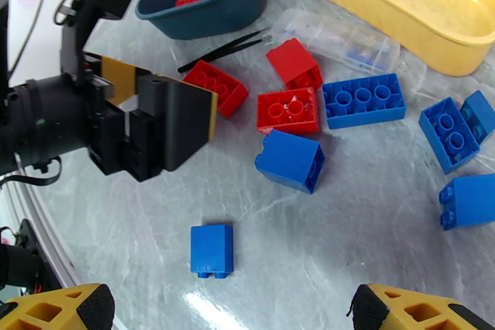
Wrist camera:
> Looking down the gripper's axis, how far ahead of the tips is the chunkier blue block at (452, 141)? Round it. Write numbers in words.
Nine centimetres.
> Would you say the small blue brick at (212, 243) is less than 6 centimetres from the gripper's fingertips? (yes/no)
No.
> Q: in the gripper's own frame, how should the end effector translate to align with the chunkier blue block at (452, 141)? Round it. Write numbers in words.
Right sixteen centimetres, up three centimetres.
